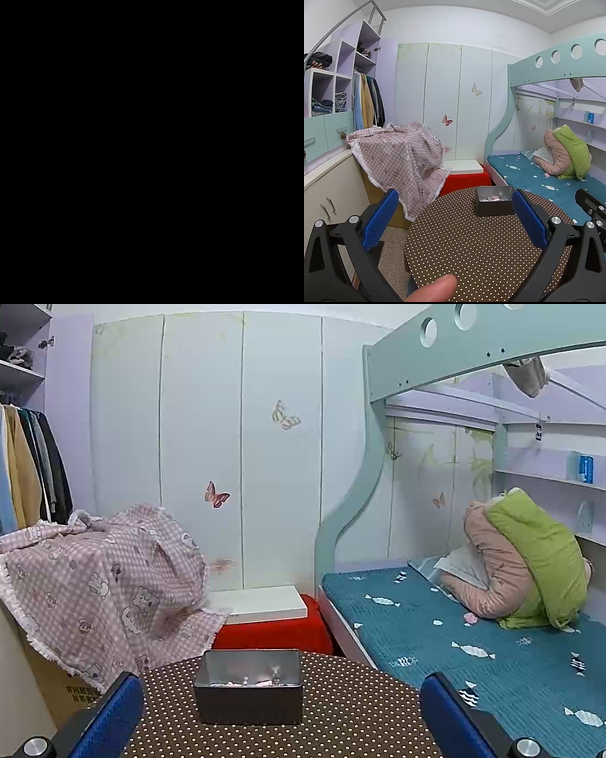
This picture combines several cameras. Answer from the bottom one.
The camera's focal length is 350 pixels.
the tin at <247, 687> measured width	14 cm
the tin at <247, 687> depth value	42 cm
